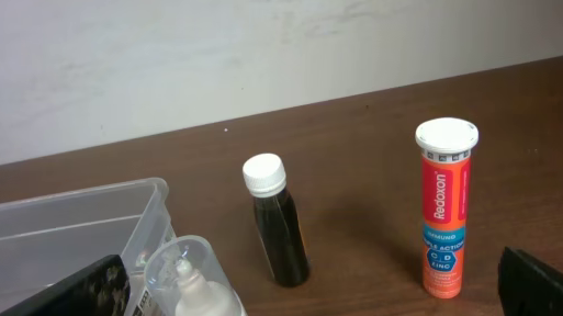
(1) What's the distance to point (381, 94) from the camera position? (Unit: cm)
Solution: Its depth is about 59.8cm.
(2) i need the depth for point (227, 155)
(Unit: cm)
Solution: I'd say 53.9cm.
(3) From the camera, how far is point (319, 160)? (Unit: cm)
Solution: It's about 45.5cm away.
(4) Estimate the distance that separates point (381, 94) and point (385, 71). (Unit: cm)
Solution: approx 6.3cm
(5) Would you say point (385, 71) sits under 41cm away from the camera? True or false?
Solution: False.
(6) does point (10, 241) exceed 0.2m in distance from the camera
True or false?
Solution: True.
